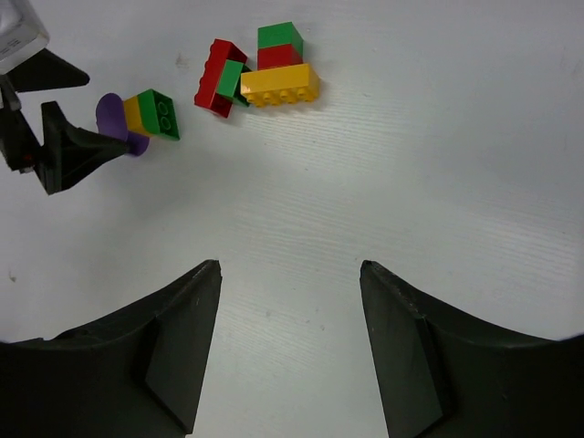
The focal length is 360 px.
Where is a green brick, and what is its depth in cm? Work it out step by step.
Location: (157, 107)
Opposite edges: (153, 90), (162, 136)
Apparent size = √((162 − 153)² + (136 − 90)²) = 47 px
Real size ≈ 4.7 cm
Depth = focal length × real size ÷ apparent size = 360 × 4.7 ÷ 47 = 36.0 cm
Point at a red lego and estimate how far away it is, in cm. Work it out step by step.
Location: (283, 55)
Opposite edges: (258, 59), (297, 53)
Apparent size = √((297 − 258)² + (59 − 53)²) = 39 px
Real size ≈ 3.5 cm
Depth = focal length × real size ÷ apparent size = 360 × 3.5 ÷ 39 = 32.3 cm
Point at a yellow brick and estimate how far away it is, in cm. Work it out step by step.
Location: (290, 84)
Opposite edges: (240, 89), (319, 81)
Apparent size = √((319 − 240)² + (89 − 81)²) = 79 px
Real size ≈ 6.8 cm
Depth = focal length × real size ÷ apparent size = 360 × 6.8 ÷ 79 = 31.0 cm
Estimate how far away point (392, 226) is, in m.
0.298
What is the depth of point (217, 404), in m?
0.352
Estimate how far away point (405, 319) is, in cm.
8.9
